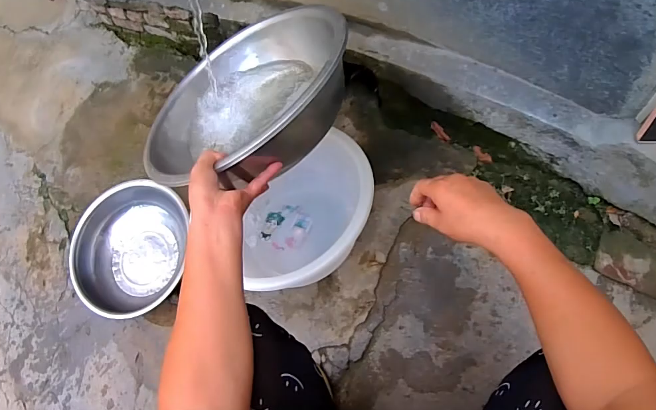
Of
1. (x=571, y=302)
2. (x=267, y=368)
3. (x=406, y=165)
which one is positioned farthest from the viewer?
(x=406, y=165)

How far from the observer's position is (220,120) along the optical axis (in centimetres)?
72.8

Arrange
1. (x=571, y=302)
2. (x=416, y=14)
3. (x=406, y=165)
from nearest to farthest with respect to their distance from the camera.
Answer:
(x=571, y=302) < (x=416, y=14) < (x=406, y=165)

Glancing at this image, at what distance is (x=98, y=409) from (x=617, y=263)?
1333 millimetres

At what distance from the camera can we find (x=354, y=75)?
3.327ft

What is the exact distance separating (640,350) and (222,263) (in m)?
0.407

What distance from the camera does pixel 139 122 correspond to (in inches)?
46.10

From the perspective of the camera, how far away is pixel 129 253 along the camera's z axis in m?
1.008

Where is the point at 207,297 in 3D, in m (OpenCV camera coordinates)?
(-0.118, 0.090, 0.383)

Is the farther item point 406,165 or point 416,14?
point 406,165

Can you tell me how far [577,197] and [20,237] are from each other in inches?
65.06

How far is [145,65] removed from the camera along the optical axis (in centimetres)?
124.9

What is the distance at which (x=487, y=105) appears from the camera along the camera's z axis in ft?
2.564

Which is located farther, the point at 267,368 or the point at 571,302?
the point at 267,368

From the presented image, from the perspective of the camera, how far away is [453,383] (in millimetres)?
752

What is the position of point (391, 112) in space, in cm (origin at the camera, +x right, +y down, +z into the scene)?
(14.7, -21.7, 94.2)

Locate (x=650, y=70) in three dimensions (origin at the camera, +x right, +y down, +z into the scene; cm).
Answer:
(54.5, -23.2, 50.9)

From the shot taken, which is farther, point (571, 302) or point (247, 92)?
point (247, 92)

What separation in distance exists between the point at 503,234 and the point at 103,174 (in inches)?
45.57

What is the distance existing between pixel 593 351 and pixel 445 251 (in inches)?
22.02

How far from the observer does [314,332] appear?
0.853 m

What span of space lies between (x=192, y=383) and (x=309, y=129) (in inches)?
14.14

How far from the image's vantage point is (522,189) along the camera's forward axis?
0.838m
